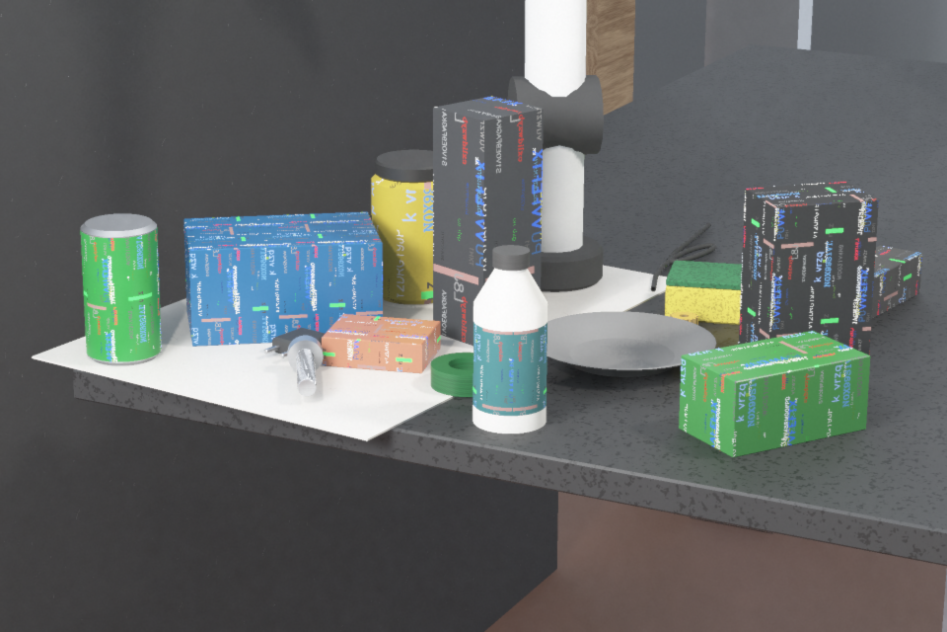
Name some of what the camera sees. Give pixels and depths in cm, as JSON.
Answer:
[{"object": "box", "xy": [773, 393], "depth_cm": 180.5}]

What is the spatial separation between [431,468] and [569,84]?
128.5 cm

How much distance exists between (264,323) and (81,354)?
165 mm

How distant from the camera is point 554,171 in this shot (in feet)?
7.214

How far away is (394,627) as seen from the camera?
3.337m

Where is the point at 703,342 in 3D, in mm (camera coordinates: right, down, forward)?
(204, 23, 2024)

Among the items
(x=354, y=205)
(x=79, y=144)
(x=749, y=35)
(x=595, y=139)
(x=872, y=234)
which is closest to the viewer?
(x=872, y=234)

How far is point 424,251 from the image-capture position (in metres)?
2.155

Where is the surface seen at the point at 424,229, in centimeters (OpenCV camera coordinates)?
(-4.6, -8.1, 214.9)

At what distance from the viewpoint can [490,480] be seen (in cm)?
356.8

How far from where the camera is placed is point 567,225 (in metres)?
2.219

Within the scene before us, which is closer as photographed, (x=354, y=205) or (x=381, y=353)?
(x=381, y=353)

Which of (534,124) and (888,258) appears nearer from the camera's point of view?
(534,124)

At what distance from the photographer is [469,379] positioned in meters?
1.924

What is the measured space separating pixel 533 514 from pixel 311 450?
77.9cm

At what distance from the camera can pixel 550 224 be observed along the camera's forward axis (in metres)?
2.215

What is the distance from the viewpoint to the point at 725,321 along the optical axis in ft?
6.981

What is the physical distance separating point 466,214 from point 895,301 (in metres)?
0.443
